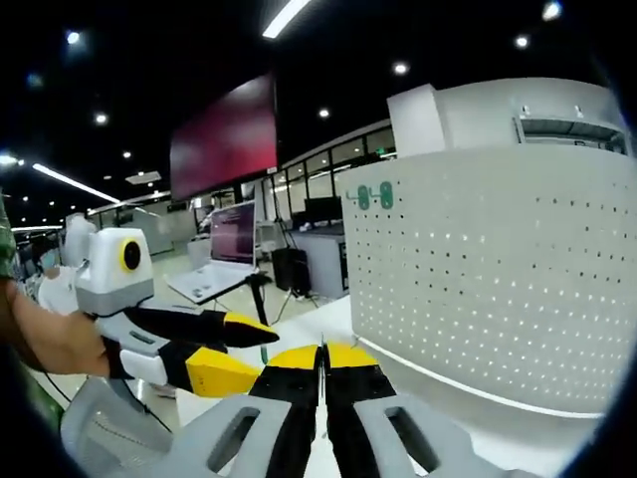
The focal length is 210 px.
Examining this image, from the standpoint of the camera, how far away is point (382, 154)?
3.464 meters

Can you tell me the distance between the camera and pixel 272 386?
6.2 centimetres

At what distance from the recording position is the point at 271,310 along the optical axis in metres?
2.342

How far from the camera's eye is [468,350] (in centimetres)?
23.4

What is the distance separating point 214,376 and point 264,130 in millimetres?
602

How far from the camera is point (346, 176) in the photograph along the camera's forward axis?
1.265 feet

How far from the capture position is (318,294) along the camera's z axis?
2598 millimetres

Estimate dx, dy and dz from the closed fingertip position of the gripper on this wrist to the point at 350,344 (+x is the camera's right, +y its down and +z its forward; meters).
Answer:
(0.054, 0.166, 0.312)

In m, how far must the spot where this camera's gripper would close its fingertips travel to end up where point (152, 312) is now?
0.158

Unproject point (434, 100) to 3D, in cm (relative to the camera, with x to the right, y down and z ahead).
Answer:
(136.3, -177.9, 182.0)

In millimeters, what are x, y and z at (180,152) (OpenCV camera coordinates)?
(-599, -397, 678)

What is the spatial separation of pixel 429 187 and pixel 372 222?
0.412 feet

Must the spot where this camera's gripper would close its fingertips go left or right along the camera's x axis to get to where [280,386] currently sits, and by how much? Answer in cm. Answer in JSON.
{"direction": "left", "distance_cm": 2.6}

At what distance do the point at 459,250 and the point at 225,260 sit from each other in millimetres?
803

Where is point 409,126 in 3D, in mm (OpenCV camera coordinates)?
(1118, -1531, 2211)

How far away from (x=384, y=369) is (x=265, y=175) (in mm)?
573

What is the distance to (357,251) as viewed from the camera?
0.405 metres

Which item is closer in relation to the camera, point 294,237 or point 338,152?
point 294,237

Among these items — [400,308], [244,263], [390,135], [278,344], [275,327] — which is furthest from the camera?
[390,135]

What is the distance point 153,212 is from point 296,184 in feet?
13.764

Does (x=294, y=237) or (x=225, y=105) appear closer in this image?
(x=225, y=105)

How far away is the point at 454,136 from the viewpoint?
199.1cm

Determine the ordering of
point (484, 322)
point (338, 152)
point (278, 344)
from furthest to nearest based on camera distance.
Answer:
point (338, 152)
point (278, 344)
point (484, 322)

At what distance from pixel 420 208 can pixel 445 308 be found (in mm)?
153

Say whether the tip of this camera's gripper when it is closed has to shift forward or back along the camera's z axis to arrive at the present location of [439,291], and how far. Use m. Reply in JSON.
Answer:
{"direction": "forward", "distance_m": 0.146}

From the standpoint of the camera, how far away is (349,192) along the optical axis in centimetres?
39.0

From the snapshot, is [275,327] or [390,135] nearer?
[275,327]
